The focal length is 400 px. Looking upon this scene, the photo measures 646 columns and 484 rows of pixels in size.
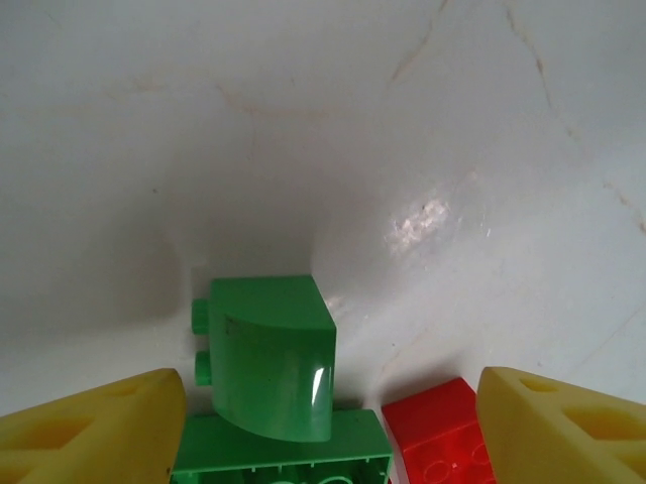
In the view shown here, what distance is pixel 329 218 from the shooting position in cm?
11.2

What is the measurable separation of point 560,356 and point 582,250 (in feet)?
0.138

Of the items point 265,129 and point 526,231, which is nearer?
point 265,129

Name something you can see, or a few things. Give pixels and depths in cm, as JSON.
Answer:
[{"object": "curved green lego", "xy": [273, 358], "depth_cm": 9.0}, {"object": "red lego", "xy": [441, 434], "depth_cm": 12.1}, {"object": "flat green lego", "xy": [283, 454], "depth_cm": 10.7}]

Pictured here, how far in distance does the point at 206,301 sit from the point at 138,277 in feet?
0.062

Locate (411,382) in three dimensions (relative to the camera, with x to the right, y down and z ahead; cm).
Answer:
(3.0, 4.8, 13.6)

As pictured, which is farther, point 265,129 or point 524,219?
point 524,219

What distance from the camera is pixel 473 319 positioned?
13.3 cm

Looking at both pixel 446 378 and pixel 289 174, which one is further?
pixel 446 378

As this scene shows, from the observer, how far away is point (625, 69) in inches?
4.62

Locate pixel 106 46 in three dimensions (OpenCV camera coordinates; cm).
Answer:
(-4.9, -4.4, 8.8)

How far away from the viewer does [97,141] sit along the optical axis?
0.094 m

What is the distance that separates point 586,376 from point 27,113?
0.656 ft

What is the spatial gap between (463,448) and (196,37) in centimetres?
13.9

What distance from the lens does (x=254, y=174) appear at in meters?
0.104

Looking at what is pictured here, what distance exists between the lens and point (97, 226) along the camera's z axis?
99mm

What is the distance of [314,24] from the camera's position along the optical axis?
9.6 cm

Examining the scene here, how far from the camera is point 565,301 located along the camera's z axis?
5.51 inches
